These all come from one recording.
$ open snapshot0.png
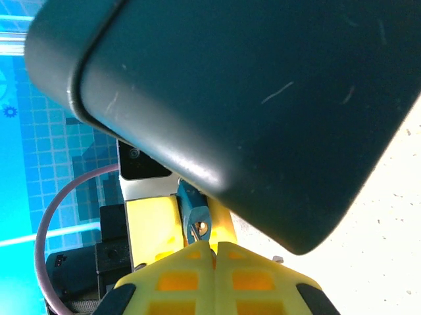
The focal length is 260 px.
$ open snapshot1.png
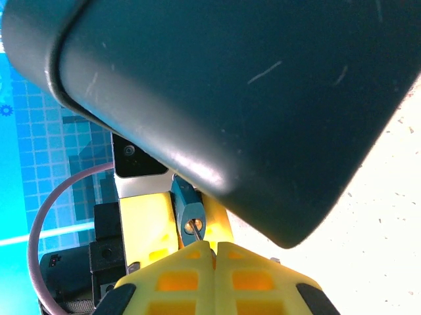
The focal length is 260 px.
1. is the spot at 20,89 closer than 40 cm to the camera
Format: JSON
{"answer": false}
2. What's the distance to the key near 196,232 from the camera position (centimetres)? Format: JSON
{"answer_cm": 11.4}
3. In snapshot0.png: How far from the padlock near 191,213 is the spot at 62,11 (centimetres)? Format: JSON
{"answer_cm": 8.5}
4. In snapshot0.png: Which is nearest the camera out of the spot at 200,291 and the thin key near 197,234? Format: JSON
{"answer": "spot at 200,291"}
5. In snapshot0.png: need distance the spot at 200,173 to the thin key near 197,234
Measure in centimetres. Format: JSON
{"answer_cm": 6.1}
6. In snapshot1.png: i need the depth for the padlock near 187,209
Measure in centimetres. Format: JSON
{"answer_cm": 11.0}
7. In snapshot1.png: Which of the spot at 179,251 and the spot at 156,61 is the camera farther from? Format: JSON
{"answer": "spot at 179,251"}
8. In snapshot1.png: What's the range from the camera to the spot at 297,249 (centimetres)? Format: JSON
{"answer_cm": 28.1}
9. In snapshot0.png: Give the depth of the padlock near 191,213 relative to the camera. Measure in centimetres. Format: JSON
{"answer_cm": 11.6}
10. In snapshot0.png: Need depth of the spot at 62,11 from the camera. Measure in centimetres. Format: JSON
{"answer_cm": 6.5}
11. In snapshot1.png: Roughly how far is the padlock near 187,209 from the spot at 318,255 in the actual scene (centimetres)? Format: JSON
{"answer_cm": 19.5}
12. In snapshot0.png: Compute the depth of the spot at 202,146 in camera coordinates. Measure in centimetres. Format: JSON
{"answer_cm": 6.1}
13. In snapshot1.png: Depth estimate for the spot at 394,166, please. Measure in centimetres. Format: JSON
{"answer_cm": 17.0}
